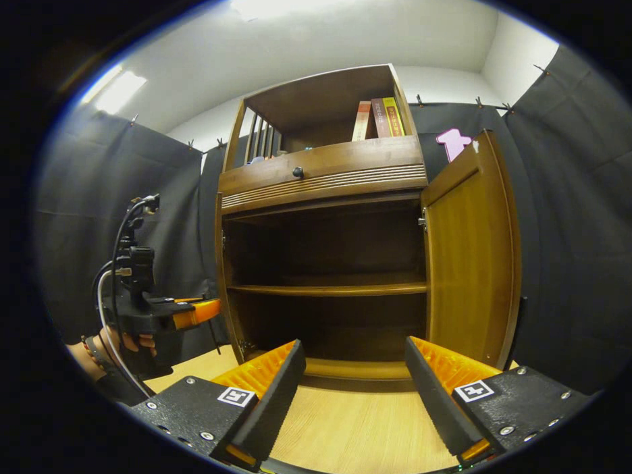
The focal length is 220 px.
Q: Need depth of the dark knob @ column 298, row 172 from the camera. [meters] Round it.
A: Approximately 0.49 meters.
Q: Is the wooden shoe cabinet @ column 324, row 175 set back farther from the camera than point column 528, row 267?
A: no
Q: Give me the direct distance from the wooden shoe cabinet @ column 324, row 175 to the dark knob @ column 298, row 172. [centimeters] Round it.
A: They're about 6 centimeters apart.
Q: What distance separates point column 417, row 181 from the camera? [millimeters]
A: That's 409 millimeters.
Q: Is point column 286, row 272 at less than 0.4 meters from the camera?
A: no
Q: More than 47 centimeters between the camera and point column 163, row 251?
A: yes
